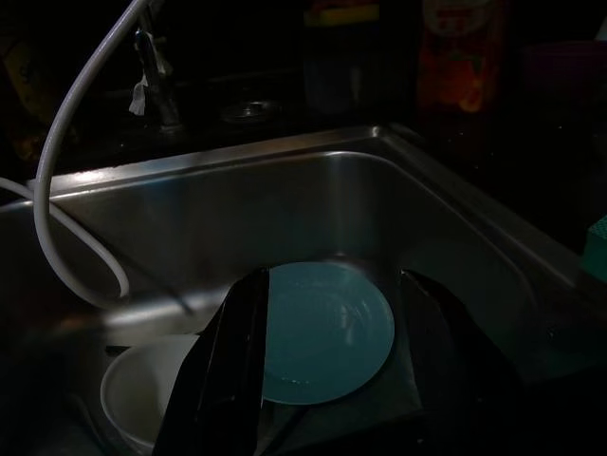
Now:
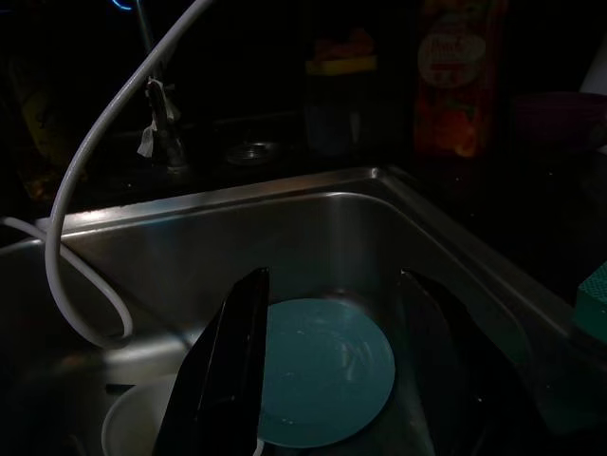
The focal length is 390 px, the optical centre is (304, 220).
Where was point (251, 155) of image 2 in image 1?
[248, 113]
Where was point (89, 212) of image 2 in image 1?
[81, 173]
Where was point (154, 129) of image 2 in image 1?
[145, 85]
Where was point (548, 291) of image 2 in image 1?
[555, 241]
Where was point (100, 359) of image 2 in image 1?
[98, 320]
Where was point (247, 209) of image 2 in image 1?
[243, 169]
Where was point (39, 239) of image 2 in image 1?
[31, 201]
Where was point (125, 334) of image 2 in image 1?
[122, 295]
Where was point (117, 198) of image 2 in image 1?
[110, 158]
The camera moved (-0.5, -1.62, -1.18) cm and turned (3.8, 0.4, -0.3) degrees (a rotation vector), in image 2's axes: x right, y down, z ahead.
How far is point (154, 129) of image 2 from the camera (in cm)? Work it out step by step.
Match in image 1: (145, 85)
Lens distortion: small
With the camera's turn undone = (145, 85) rotated by (-3.8, -0.4, 0.3) degrees = (146, 112)
Shift in y = 112 − 129 = -17 px
Pixels from centre = 112 − 220 = -108 px
Depth = (focal length × move down − pixels from centre × move ahead) / shift = (390 × (-1.62) − (-108) × (-1.18)) / (-17) = (-631.8 − 127.44) / (-17) = -759.24 / (-17) = 44.7 cm
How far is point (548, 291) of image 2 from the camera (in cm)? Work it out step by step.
Match in image 1: (555, 241)
Lens distortion: small
With the camera's turn undone = (555, 241) rotated by (-3.8, -0.4, 0.3) degrees = (552, 268)
Shift in y = 268 − 291 = -23 px
Pixels from centre = 268 − 220 = 48 px
Depth = (focal length × move down − pixels from centre × move ahead) / shift = (390 × (-1.62) − 48 × (-1.18)) / (-23) = (-631.8 − (-56.64)) / (-23) = -575.16 / (-23) = 25.0 cm
